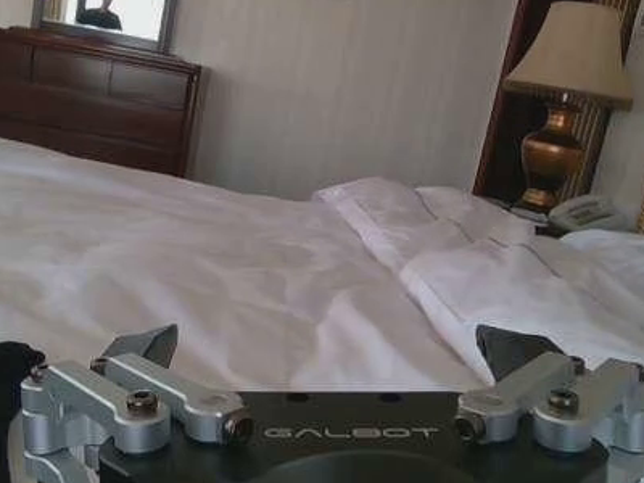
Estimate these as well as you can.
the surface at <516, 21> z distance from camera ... 3.3 metres.
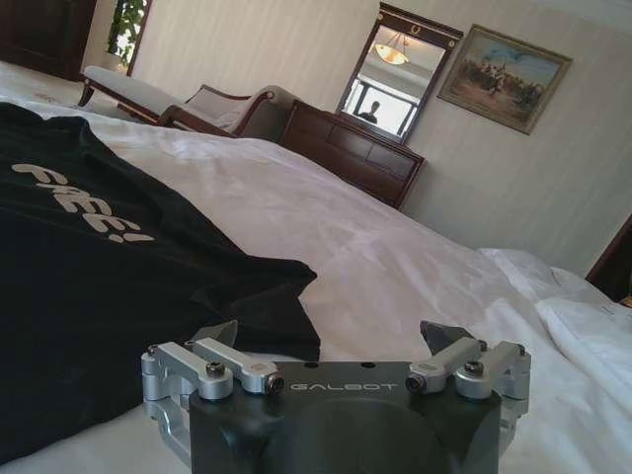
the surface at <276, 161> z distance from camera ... 1.3 metres.
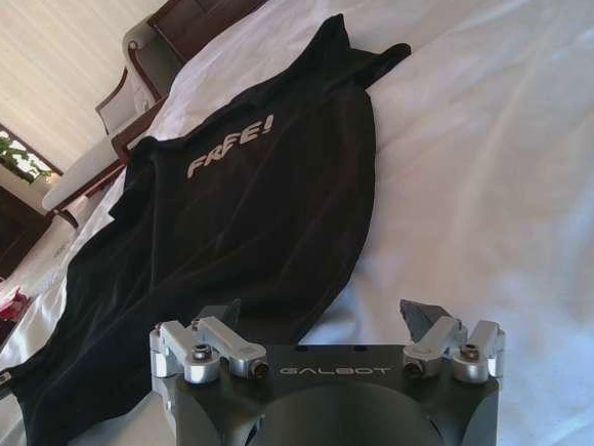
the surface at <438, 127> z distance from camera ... 0.3 metres.
